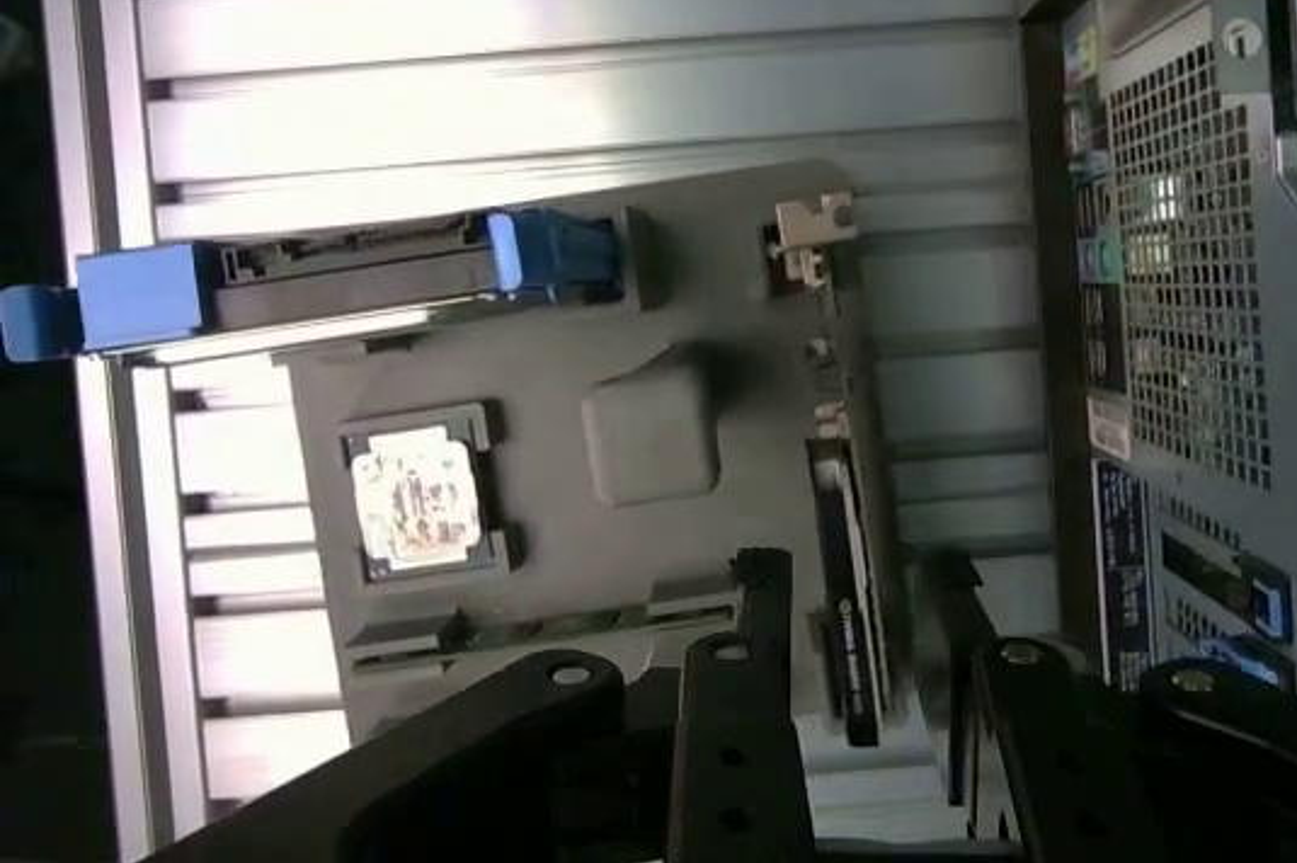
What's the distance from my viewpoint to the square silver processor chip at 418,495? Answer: around 34.2 centimeters
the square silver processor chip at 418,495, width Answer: around 4.3 centimeters
